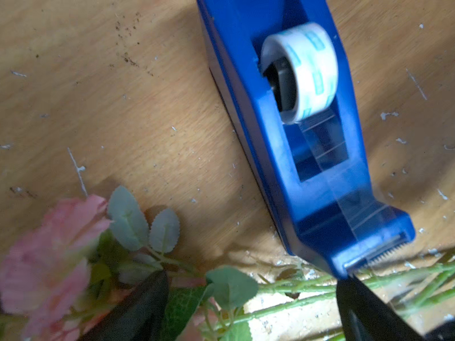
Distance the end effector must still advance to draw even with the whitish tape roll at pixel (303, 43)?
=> 2.8 centimetres
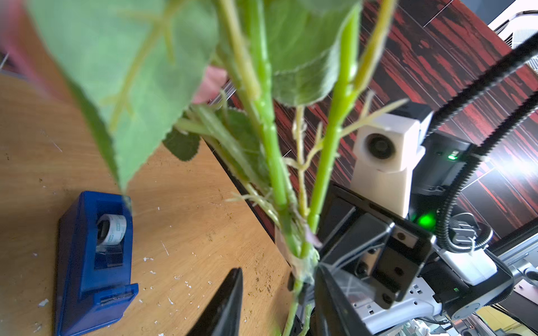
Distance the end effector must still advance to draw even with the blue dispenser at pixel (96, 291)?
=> 7.0 centimetres
